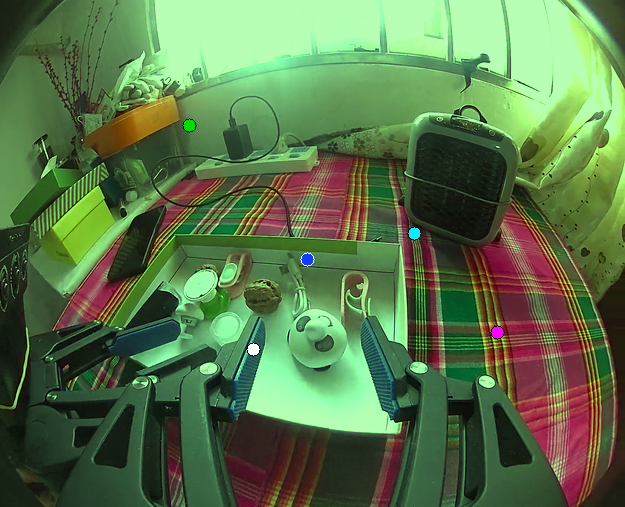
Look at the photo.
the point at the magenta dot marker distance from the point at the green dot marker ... 73.1cm
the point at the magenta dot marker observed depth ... 15.2cm
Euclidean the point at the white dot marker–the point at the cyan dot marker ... 22.1cm
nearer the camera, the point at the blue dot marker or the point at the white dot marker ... the point at the white dot marker
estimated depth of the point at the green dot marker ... 50.3cm
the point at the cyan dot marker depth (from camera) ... 25.2cm
